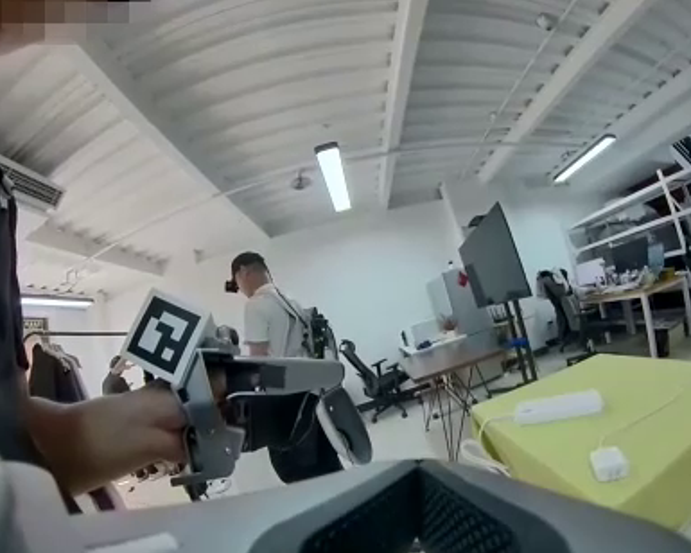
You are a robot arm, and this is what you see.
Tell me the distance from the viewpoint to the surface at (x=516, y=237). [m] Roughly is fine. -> 3.48 meters
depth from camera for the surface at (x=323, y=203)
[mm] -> 3757 millimeters
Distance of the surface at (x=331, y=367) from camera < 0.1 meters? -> Nope
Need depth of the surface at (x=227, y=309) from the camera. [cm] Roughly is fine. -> 377 centimeters
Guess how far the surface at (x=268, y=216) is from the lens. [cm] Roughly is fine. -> 369 centimeters
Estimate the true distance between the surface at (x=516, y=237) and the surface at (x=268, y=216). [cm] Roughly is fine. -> 346 centimeters
